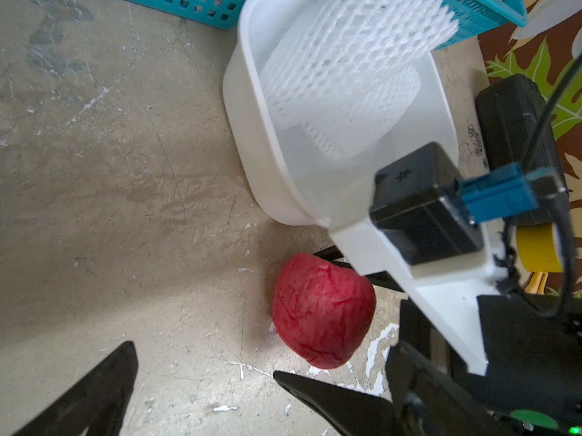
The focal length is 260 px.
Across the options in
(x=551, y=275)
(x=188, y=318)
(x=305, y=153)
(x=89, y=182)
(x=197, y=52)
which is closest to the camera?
(x=89, y=182)

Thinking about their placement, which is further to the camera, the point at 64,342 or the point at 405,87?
the point at 405,87

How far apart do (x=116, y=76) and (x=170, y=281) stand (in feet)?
0.447

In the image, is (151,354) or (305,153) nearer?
(151,354)

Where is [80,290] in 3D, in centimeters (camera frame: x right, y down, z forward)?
(-12.1, 3.9, 13.6)

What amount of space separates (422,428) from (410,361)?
1.9cm

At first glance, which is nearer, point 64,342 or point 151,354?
point 64,342

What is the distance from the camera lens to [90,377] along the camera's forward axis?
69mm

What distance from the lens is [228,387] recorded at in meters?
0.179

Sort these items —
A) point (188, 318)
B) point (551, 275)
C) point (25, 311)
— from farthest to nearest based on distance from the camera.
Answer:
1. point (551, 275)
2. point (188, 318)
3. point (25, 311)

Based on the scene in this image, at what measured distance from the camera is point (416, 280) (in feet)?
0.355

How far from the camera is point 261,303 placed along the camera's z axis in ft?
0.666

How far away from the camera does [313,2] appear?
0.182 meters

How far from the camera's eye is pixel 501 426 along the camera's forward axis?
67 millimetres

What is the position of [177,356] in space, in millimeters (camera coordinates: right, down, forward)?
(-75, 85, 162)

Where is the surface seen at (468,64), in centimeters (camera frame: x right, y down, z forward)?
(35.1, -28.9, 54.9)

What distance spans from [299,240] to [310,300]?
0.078 m

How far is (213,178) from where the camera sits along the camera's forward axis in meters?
0.193

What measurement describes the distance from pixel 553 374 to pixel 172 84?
262mm

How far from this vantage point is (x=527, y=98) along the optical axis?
484 mm

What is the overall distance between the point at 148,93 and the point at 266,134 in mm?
99

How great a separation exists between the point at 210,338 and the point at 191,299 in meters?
0.029

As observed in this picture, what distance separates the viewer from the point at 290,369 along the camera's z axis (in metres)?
0.210
